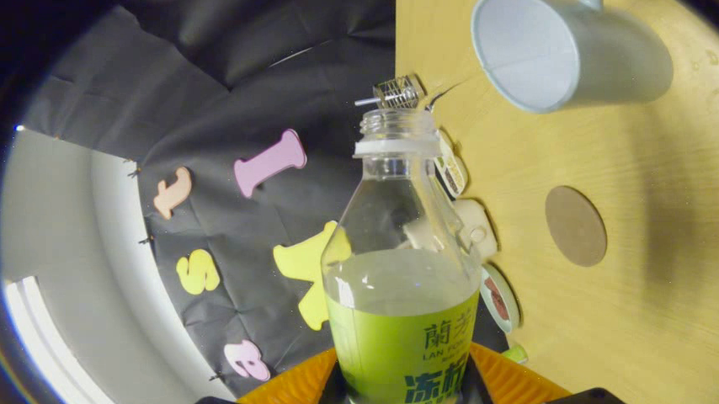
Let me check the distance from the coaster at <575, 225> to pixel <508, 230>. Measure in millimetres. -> 221 mm
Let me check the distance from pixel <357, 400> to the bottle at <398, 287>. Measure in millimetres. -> 78 mm
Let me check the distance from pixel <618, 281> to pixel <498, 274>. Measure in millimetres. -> 394 mm
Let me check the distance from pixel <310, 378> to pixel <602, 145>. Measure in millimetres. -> 291 mm
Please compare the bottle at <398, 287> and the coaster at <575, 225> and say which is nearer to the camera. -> The bottle
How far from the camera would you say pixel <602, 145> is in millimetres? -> 164 mm
